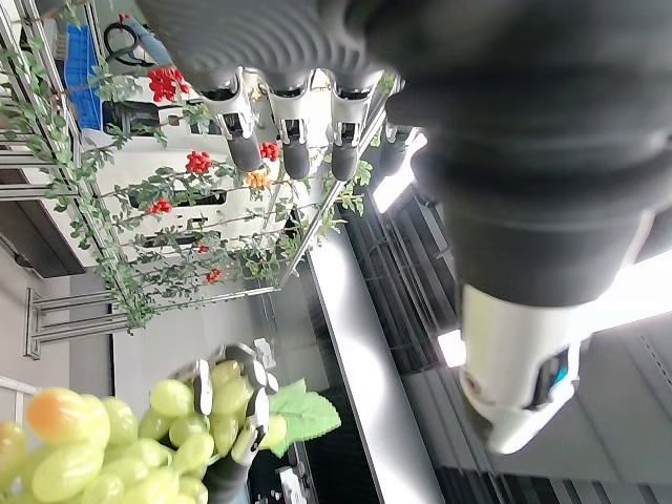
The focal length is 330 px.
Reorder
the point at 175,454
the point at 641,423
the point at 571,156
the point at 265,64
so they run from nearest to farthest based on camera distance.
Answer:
the point at 571,156
the point at 265,64
the point at 175,454
the point at 641,423

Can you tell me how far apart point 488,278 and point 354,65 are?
62 mm

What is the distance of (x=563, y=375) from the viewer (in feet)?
0.327

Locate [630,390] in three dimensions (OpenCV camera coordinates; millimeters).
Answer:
(1607, 669, 1835)

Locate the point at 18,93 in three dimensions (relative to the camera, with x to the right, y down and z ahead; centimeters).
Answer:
(-69.8, -38.0, 69.3)

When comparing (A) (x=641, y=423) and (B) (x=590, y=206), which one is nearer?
(B) (x=590, y=206)

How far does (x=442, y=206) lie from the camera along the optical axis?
0.080 meters

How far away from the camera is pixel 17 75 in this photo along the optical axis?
0.666 m

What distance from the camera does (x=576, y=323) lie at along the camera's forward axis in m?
0.084

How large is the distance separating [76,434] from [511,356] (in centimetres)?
19.6

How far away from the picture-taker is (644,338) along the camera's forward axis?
1.749 m

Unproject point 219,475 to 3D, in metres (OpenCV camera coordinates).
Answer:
(-0.103, 0.171, 0.275)

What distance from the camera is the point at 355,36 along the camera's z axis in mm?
66

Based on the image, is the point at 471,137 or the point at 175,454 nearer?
the point at 471,137

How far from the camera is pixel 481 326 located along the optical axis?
9.7 centimetres

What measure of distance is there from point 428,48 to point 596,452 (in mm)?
2783

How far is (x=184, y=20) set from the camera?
0.214 ft

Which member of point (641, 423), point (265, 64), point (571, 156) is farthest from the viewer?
point (641, 423)

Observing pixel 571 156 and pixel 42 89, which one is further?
pixel 42 89

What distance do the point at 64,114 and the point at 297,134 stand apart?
104.4cm

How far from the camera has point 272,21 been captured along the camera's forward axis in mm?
66

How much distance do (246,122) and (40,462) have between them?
0.182m

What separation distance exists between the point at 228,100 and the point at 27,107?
94.2cm
